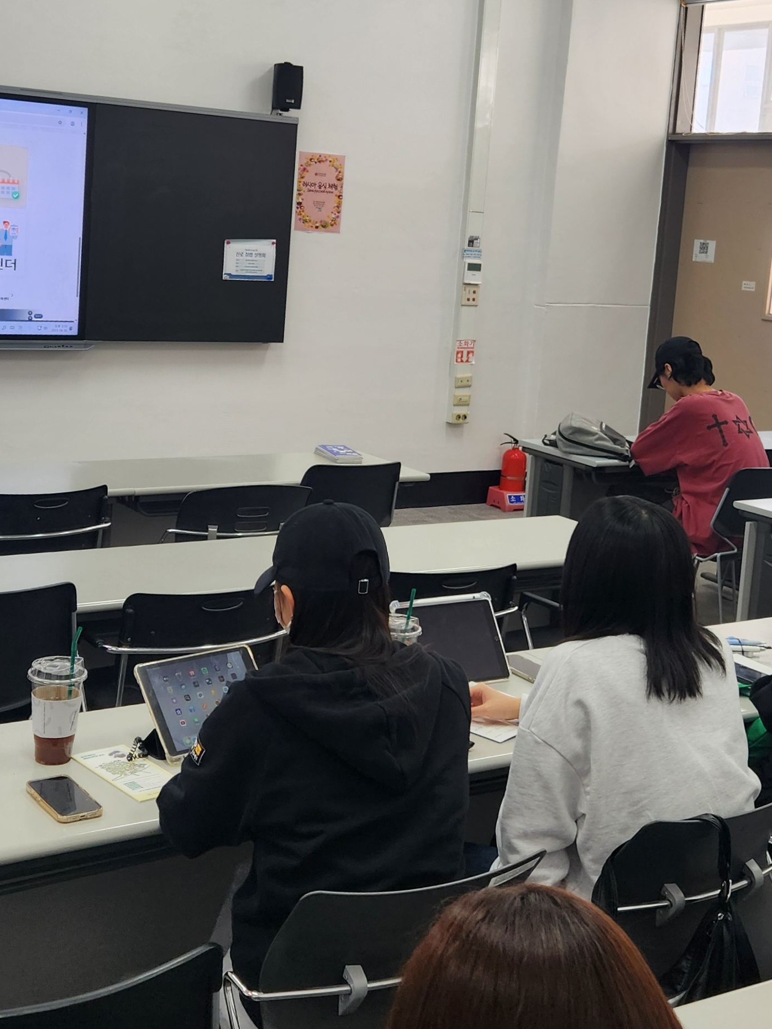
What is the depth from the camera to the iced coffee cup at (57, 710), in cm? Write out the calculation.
Edge pixels: (57, 655), (57, 765)
True size parallel to the image plane ≈ 18.0 cm
Apparent size = 765 − 655 = 110 px
Focal length ≈ 1310 px
Distance = focal length × true size / apparent size = 1310 × 18.0 / 110 = 214.4 cm
